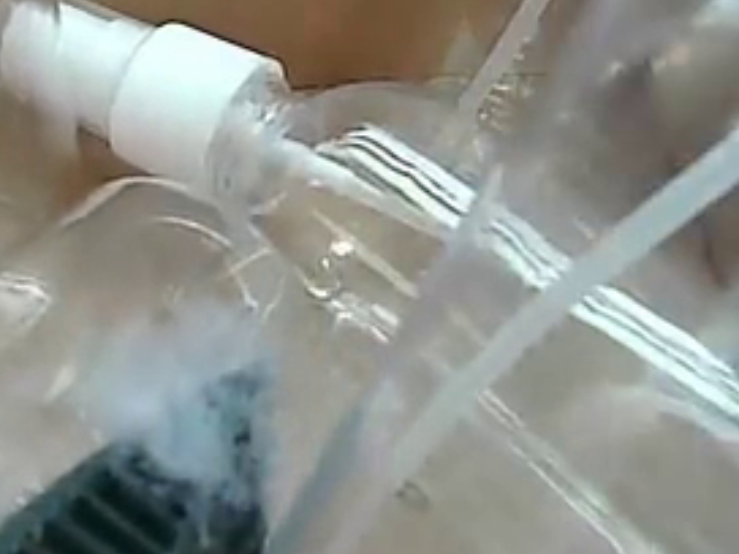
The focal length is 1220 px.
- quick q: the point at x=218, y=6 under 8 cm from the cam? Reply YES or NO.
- NO
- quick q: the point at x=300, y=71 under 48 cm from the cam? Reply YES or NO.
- YES
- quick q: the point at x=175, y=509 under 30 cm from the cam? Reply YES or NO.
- YES
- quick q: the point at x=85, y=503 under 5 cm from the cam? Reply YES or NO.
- NO
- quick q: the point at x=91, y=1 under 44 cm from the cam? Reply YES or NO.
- YES
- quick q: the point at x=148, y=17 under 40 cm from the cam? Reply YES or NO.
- YES
